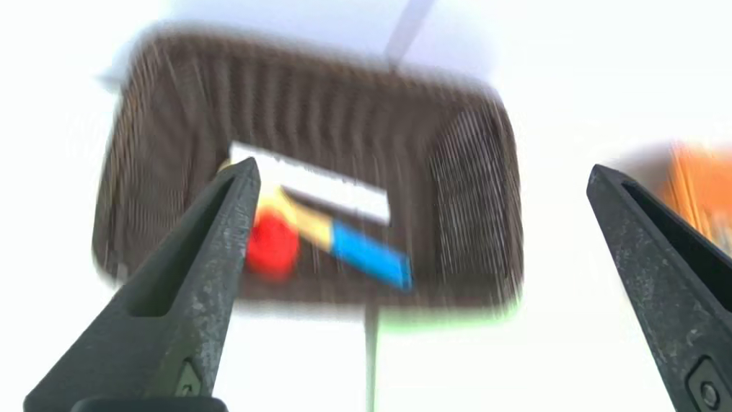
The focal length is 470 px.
- What is the depth separation between the spot at pixel 666,244 and the spot at pixel 1,197, the farther of the two in cm? A rough figure will do.
- 29 centimeters.
- What is the depth separation between the spot at pixel 362,220 and the spot at pixel 723,203, the farther of the two in cm? A rough figure will do.
- 11 centimeters.
- How much more distant from the viewpoint is the spot at pixel 550,200 than the spot at pixel 486,57 in cm? A rough figure will do.
- 12 centimeters.
- The spot at pixel 723,203 is how far from the spot at pixel 550,200 in cm? A rough figure will do.
- 22 centimeters.
- I need to know: is the spot at pixel 511,291 over 15 centimeters from the camera?
- Yep.
- Could you tell me how far apart the spot at pixel 362,220 and the spot at pixel 666,244 really are in cm? A rough figure will do.
- 34 centimeters.
